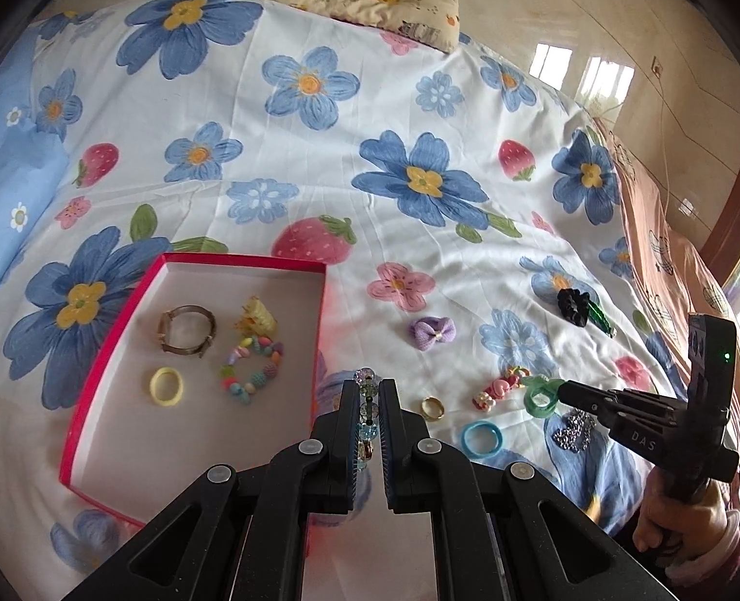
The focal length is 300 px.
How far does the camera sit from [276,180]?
18.03 inches

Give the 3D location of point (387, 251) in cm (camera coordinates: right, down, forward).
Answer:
(2.4, -6.6, 39.8)

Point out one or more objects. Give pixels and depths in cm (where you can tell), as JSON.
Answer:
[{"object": "light blue cloth", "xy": [9, 175]}, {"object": "pinkish blanket", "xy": [655, 232]}, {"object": "floor", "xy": [606, 39]}, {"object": "bed", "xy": [363, 141], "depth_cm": 52.3}, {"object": "patterned cream pillow", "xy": [387, 5]}]

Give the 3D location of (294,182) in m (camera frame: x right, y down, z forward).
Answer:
(-0.126, -0.199, 0.466)

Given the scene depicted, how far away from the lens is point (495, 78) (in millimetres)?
513

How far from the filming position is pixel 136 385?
0.679ft

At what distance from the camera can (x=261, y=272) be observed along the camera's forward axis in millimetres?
330

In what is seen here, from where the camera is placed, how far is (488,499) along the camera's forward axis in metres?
0.062

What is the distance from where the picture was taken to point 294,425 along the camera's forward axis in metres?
0.218

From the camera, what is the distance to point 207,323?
272mm

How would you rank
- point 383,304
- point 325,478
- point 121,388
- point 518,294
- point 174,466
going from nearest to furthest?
1. point 325,478
2. point 174,466
3. point 121,388
4. point 383,304
5. point 518,294

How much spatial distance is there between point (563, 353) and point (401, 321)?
22.9 centimetres

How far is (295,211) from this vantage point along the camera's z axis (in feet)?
1.423

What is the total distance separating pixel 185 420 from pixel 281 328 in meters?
0.130

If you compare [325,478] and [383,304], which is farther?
[383,304]

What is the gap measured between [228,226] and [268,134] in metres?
0.205

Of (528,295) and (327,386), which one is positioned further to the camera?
(528,295)

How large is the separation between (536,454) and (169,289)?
16.76 inches
